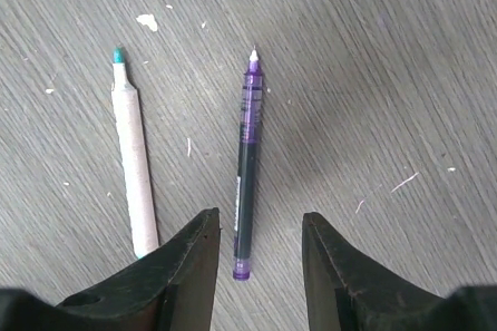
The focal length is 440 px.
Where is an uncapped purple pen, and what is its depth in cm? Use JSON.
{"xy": [246, 169], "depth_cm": 22.4}
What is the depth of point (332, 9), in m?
0.210
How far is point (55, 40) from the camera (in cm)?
21.7
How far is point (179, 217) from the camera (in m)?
0.238
